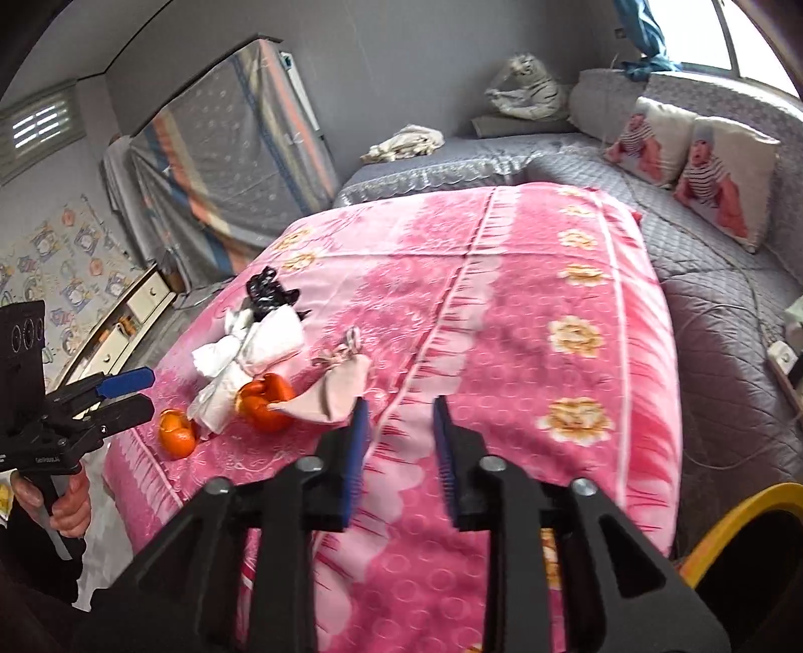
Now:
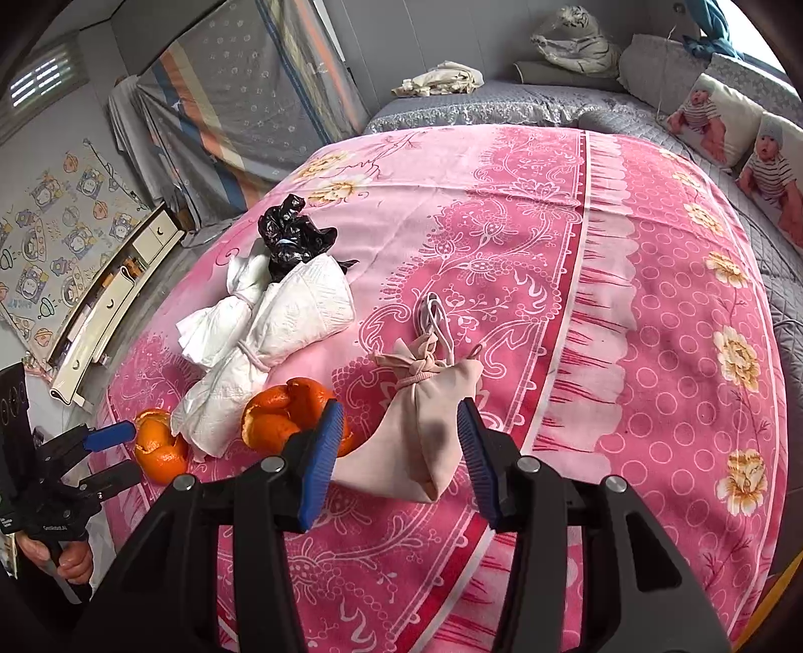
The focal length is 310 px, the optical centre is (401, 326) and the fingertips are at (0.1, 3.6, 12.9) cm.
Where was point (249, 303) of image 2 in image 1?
[240, 339]
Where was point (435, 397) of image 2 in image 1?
[337, 374]
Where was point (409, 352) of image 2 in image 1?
[328, 354]
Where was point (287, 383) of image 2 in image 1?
[263, 377]
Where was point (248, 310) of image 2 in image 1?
[240, 343]
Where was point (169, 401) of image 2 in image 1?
[183, 408]
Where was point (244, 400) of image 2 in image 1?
[237, 392]
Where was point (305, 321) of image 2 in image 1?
[274, 344]
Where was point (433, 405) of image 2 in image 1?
[336, 378]
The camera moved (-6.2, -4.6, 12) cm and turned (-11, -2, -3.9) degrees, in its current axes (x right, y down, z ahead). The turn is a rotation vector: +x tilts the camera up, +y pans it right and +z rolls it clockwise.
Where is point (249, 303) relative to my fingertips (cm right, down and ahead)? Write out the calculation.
Match in image 1: (240, 339)
Lens distortion: too large to triangulate
Estimated depth: about 25.1 cm
Right of the camera: about -13.5 cm
Down from the camera: about -2.1 cm
Offset = (right, down, depth) - fingertips = (-13.5, -2.1, 25.1) - (0.1, 3.6, 12.9) = (-13.6, -5.7, 12.2) cm
Between the fingers? no
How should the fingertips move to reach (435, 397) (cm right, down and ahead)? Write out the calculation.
Match in image 1: (337, 374)
Lens distortion: small
With the camera's turn undone = (337, 374) rotated by (11, 2, 3.9) degrees = (348, 310)
Disparity in x = 348 - 435 = -87 px
Pixels from centre = 348 - 401 = -53 px
Depth = (focal length * move right - pixels from centre * move ahead) / disparity = (310 * (-6.2) - (-53) * 12) / (-87) = (-1922 - (-636)) / (-87) = -1286 / (-87) = 14.8 cm
Right of the camera = (x - centre x) * depth / focal length = (435 - 401) * 14.8 / 310 = 1.6 cm
Down from the camera = (y - centre y) * depth / focal length = (397 - 326) * 14.8 / 310 = 3.4 cm
Offset = (right, down, depth) - fingertips = (1.6, 3.4, 14.8) - (0.1, 3.6, 12.9) = (1.5, -0.2, 1.9) cm
Between the fingers? no
